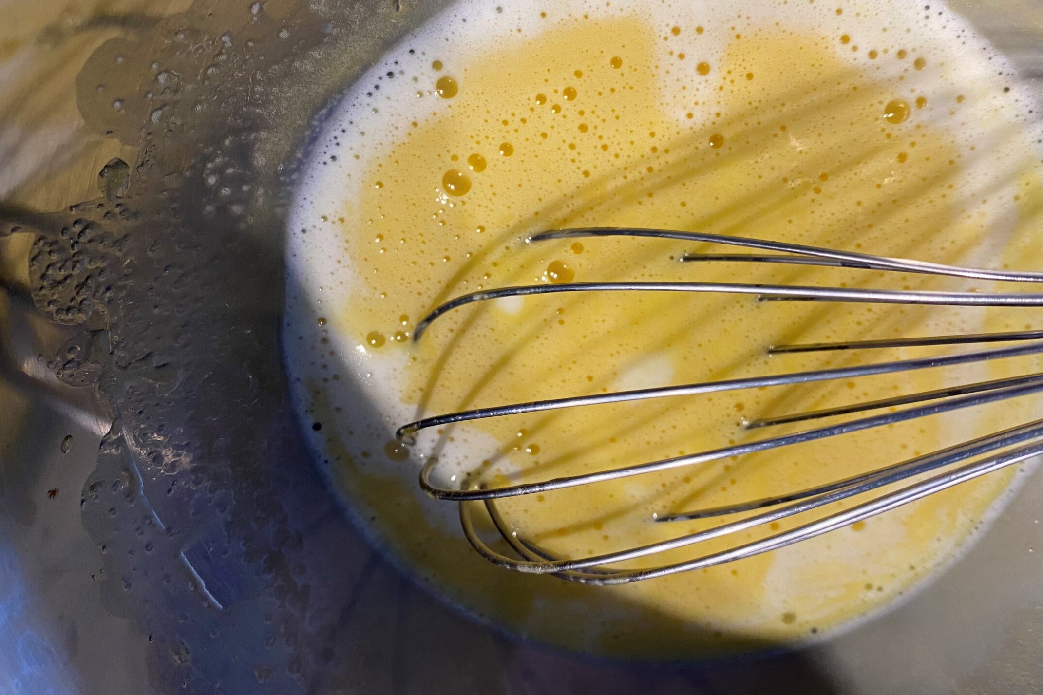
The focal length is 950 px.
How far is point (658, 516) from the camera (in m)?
0.200
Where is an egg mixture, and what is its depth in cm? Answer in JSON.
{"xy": [659, 150], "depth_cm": 19.7}
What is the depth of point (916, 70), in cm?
20.1
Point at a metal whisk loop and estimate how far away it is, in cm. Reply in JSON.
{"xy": [740, 386], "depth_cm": 14.9}
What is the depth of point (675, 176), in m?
0.197
